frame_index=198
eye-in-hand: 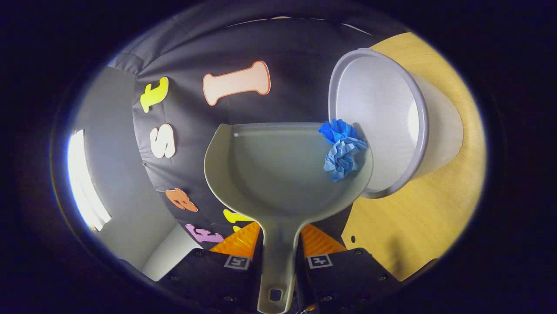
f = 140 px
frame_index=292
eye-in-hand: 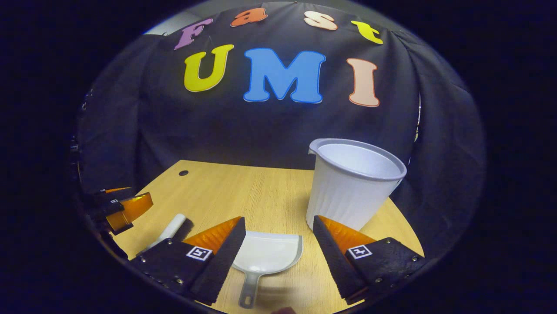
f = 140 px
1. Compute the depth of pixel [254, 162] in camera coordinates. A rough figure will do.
66 centimetres
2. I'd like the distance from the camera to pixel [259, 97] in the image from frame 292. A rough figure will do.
52 centimetres
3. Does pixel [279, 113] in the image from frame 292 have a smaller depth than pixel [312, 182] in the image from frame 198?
no
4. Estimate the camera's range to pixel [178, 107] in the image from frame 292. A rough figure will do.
53 centimetres
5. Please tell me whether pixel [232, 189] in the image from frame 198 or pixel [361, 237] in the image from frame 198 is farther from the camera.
pixel [361, 237] in the image from frame 198
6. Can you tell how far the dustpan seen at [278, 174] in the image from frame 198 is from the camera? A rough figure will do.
17 centimetres
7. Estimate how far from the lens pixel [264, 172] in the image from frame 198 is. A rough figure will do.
17 centimetres
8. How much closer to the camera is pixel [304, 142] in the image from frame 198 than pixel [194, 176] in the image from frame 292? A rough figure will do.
30 centimetres
